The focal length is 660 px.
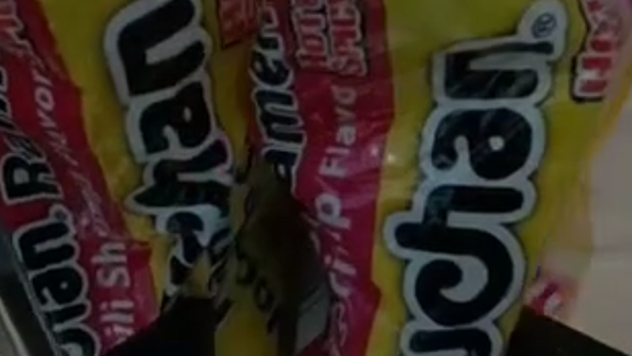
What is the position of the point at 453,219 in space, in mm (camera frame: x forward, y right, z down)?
(84, 17, 5)

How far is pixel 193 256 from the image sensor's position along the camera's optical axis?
9.9cm

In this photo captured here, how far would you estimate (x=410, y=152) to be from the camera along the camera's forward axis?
0.081 meters

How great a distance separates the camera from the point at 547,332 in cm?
8.9

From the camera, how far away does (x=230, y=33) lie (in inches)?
3.56

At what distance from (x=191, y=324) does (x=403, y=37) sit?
0.047m

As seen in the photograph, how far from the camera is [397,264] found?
86mm

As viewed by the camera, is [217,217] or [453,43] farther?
[217,217]

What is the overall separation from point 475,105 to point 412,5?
0.014m

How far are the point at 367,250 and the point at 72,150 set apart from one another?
0.145ft

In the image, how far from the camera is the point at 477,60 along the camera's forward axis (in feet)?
0.255

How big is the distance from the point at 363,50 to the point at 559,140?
0.085 feet

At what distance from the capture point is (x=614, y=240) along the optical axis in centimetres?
20.7

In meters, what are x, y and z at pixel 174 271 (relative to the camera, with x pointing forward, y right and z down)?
(0.099, -0.021, 0.014)

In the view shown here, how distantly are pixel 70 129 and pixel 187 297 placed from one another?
3.0 centimetres

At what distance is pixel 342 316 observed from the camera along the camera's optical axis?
9.1cm

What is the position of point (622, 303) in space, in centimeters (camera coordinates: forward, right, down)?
(21.9, 10.1, 4.2)

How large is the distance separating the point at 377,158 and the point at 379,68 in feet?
0.036

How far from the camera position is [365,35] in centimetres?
7.9
